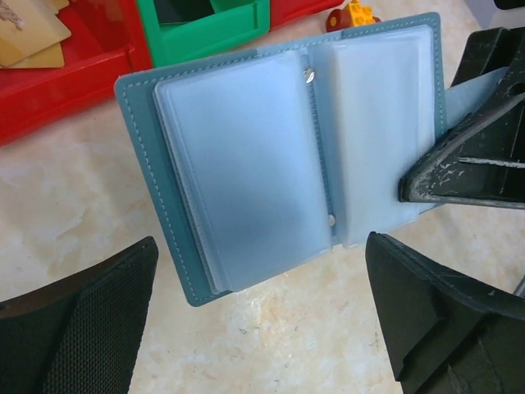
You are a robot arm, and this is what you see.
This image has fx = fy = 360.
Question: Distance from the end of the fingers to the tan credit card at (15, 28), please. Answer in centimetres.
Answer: Approximately 24.4 centimetres

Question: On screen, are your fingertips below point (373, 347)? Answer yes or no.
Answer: No

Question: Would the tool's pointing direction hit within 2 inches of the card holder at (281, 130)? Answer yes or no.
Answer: Yes

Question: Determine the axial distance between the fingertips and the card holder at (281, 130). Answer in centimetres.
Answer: Approximately 3.5 centimetres

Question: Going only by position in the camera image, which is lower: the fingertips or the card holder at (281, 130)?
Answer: The fingertips

